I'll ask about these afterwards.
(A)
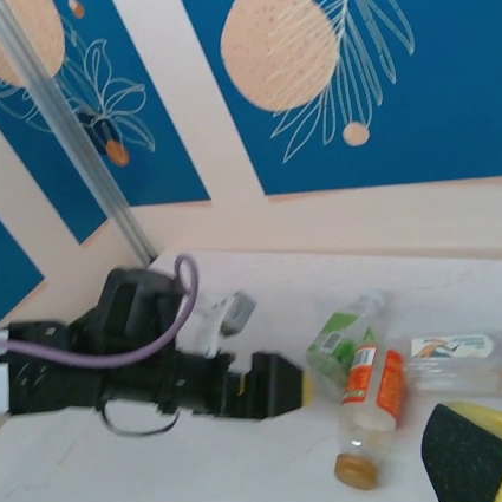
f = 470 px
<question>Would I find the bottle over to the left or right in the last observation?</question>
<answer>Right.</answer>
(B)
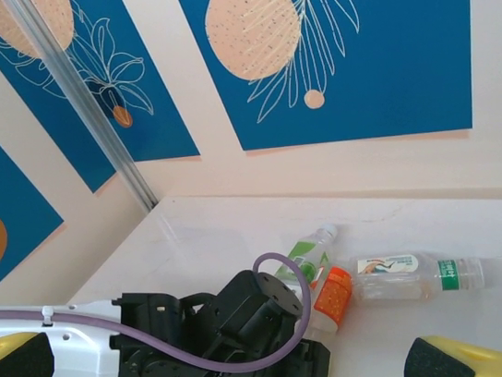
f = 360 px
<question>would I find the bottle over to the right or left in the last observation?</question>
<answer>Right.</answer>
